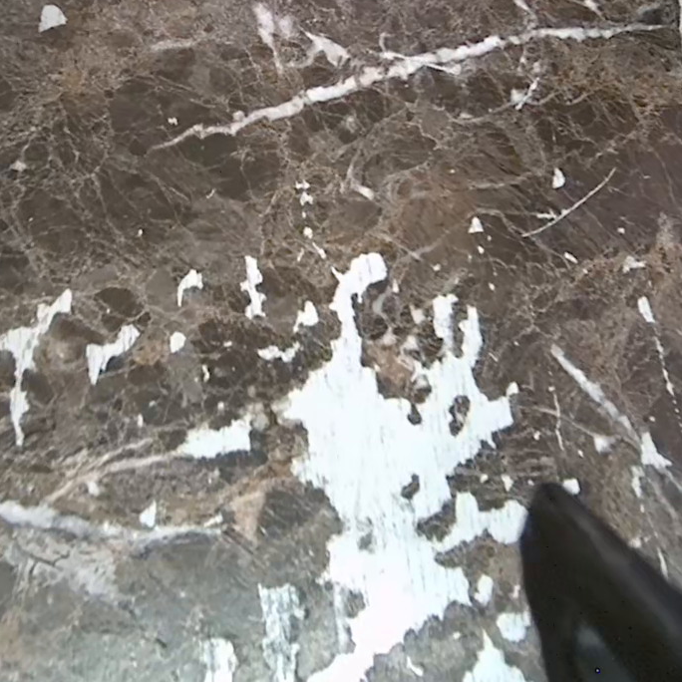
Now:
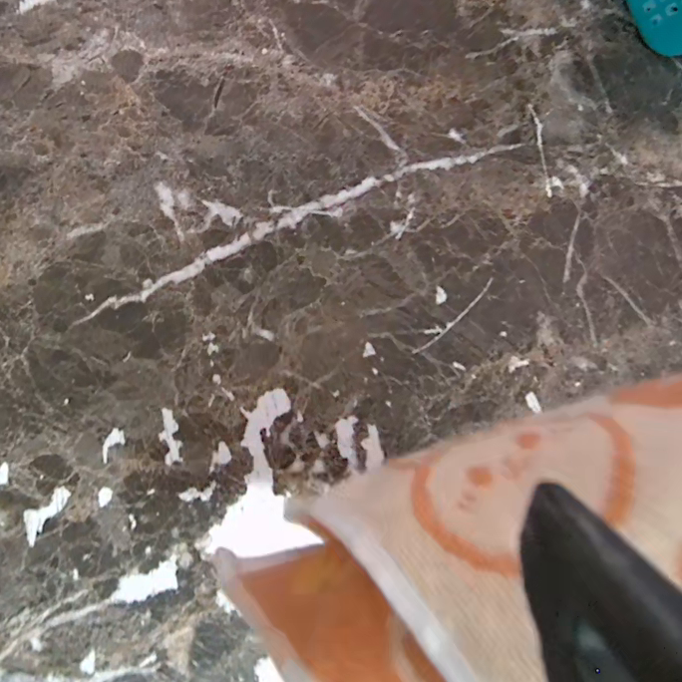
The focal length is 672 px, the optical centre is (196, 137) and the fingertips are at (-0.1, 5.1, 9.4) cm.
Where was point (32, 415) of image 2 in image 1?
[101, 242]
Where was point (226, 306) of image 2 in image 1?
[325, 155]
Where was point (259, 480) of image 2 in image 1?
[346, 348]
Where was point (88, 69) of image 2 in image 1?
out of view
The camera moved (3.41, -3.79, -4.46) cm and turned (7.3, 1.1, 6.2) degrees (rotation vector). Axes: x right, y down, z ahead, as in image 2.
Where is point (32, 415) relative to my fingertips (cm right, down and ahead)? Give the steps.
In image 1: (101, 242)
Lens distortion: small, but non-square pixels can throw off triangulation
Depth: about 26.8 cm
Right of the camera: about -6.5 cm
Down from the camera: about 10.3 cm
Offset = (right, down, depth) - fingertips = (-6.5, 10.3, 26.8) - (-0.1, 5.1, 9.4) = (-6.4, 5.2, 17.4) cm
Would the fingertips close on that exact spot? no
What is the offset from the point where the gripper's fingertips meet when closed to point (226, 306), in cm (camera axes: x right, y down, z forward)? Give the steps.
In image 1: (325, 155)
Lens distortion: small
Without the rotation = (325, 155) rotated by (-7.3, -1.1, -6.2) degrees = (319, 228)
Disparity in x = 319 - 226 = 93 px
Pixels from centre = 319 - 196 = 123 px
Depth = (focal length * move right - pixels from centre * move ahead) / disparity = (672 * 3.41 - 123 * (-4.46)) / 93 = (2291.52 - (-548.58)) / 93 = 2840.1 / 93 = 30.5 cm
Right of the camera: about 1.4 cm
Down from the camera: about 7.2 cm
Offset = (right, down, depth) - fingertips = (1.4, 7.2, 30.5) - (-0.1, 5.1, 9.4) = (1.5, 2.1, 21.1) cm
Would the fingertips close on that exact spot? no
